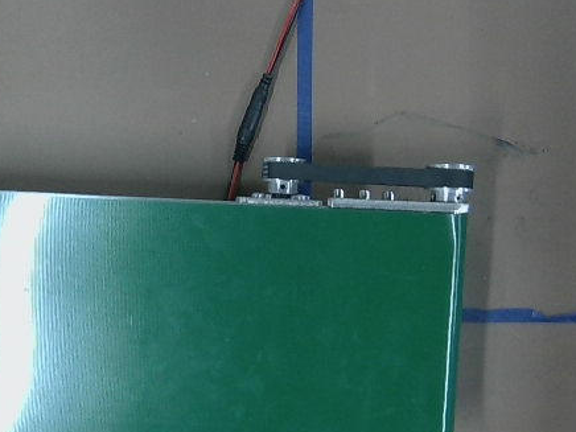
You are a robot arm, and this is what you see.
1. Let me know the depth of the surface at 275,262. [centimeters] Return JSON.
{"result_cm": 34.0}
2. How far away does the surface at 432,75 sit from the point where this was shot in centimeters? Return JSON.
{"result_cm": 40.4}
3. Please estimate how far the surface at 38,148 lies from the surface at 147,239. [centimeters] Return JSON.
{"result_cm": 12.3}
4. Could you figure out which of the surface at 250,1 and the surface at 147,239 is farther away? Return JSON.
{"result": "surface at 250,1"}
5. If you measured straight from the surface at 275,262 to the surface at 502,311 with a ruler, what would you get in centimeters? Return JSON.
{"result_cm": 17.1}
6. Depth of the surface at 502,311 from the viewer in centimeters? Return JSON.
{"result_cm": 40.9}
